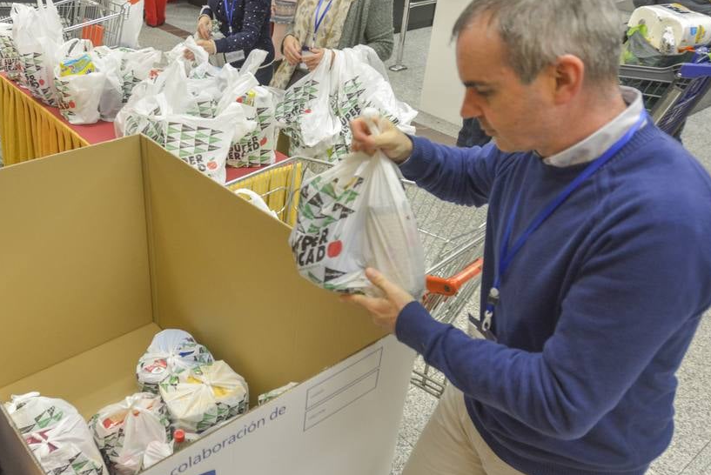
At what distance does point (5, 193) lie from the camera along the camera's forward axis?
1.64 m

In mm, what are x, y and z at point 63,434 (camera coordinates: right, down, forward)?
(-723, 487, 1538)

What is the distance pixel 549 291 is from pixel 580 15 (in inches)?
16.9

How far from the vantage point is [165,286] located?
213 cm

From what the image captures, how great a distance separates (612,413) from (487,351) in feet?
0.92

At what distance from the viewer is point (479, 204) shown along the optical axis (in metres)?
1.49

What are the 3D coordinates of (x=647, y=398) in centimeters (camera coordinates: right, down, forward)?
(49, 27, 111)

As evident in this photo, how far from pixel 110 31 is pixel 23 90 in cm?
92

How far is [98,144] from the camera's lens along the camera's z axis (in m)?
1.77

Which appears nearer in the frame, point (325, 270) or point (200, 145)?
point (325, 270)

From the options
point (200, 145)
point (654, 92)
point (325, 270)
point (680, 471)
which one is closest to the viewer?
point (325, 270)

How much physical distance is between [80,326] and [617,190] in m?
1.75

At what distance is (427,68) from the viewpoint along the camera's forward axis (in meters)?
4.97

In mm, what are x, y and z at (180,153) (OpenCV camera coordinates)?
(-557, -267, 1952)

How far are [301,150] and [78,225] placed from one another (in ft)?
2.86

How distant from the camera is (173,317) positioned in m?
2.16

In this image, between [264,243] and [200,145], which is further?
[200,145]

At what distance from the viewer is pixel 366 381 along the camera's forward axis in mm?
1302

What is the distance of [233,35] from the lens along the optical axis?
308cm

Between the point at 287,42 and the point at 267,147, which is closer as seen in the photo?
the point at 267,147

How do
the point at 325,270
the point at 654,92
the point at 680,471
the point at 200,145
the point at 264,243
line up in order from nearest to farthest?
1. the point at 325,270
2. the point at 264,243
3. the point at 200,145
4. the point at 680,471
5. the point at 654,92

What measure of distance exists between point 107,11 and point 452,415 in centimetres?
310

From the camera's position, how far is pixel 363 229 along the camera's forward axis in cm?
125
